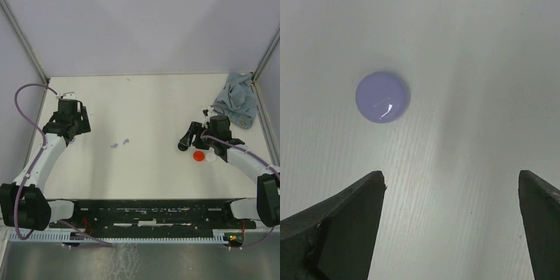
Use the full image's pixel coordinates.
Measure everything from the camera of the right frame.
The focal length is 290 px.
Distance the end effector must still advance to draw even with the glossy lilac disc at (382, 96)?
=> around 12.7 cm
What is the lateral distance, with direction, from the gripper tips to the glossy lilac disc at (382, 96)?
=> 6.5 cm left
